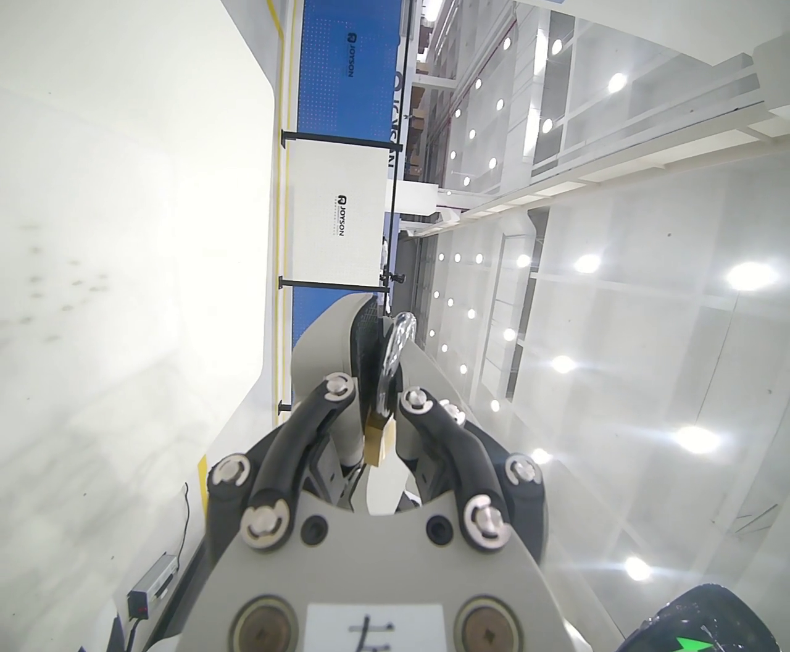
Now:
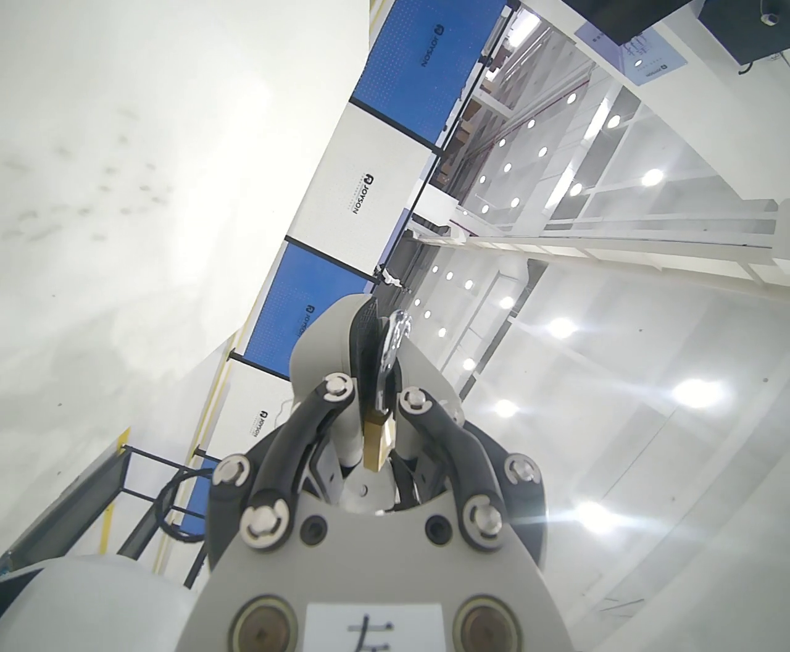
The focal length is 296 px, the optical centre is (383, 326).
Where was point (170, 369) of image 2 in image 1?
[193, 436]
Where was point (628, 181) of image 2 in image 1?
[595, 96]
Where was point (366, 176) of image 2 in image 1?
[339, 198]
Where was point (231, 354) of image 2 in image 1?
[280, 407]
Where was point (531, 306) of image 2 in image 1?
[549, 254]
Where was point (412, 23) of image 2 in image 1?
[326, 43]
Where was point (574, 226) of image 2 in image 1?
[560, 161]
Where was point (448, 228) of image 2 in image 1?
[438, 214]
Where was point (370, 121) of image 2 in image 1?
[321, 147]
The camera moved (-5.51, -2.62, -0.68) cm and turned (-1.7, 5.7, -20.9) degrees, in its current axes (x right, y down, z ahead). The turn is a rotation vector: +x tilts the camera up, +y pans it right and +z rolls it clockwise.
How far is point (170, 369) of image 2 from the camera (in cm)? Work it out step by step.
Match in image 1: (193, 436)
Lens distortion: small
Without the rotation = (193, 436) rotated by (1.7, -5.7, 20.9) degrees = (122, 349)
Shift in x = 122 - 170 = -48 px
Pixels from centre = 122 - 383 = -261 px
Depth = (focal length · move right - pixels from centre · move ahead) / shift = (296 · (-5.51) - (-261) · (-0.68)) / (-48) = (-1630.96 - 177.48) / (-48) = -1808.44 / (-48) = 37.7 cm
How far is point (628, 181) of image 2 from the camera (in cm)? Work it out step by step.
Match in image 1: (595, 96)
Lens distortion: too large to triangulate
Estimated depth ≈ 589.4 cm
